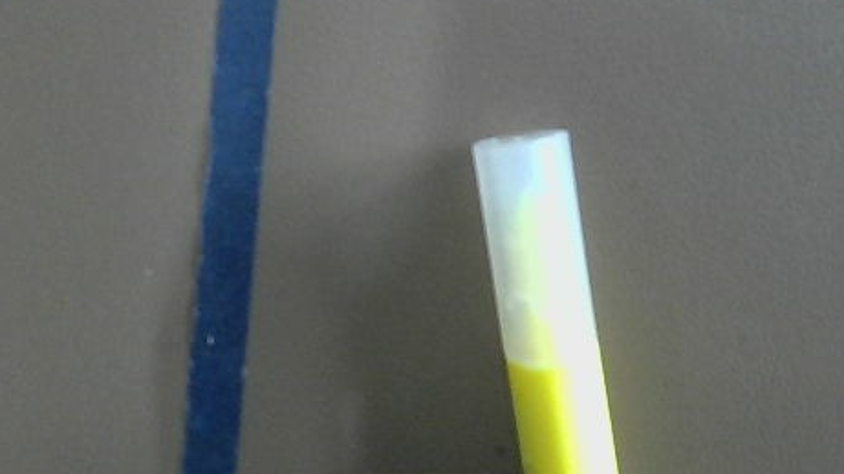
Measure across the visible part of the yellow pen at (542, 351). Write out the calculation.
Actual size ≈ 1.5 cm
Endpoints: (506, 357), (597, 344)
Size in pixels = sqrt((597 - 506)^2 + (357 - 344)^2) = 92 px
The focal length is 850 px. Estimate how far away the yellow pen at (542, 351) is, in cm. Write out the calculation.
Distance from the camera = focal length * actual size / size in pixels = 850 * 1.5 / 92 = 13.9 cm
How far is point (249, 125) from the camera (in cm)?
14.6
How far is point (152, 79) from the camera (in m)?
0.146
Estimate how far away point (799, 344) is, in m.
0.143
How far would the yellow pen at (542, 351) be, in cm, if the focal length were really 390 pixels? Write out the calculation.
Distance from the camera = focal length * actual size / size in pixels = 390 * 1.5 / 92 = 6.4 cm
